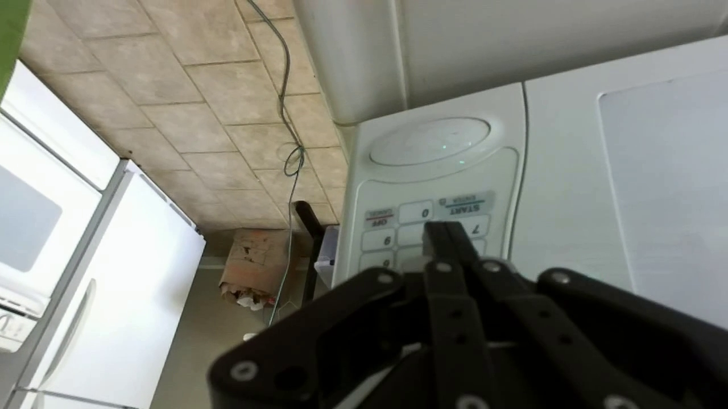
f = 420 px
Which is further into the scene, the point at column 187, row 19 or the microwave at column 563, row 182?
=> The point at column 187, row 19 is the farther one.
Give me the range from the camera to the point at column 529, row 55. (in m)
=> The camera is 0.221 meters from the point at column 529, row 55.
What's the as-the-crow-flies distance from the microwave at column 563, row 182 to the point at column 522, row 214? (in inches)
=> The distance is about 0.9 inches.
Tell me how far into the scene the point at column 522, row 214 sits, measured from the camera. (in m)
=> Close to 0.177 meters.
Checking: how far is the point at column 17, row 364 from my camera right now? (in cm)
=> Estimated at 157.2 centimeters.
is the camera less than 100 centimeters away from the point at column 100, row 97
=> no
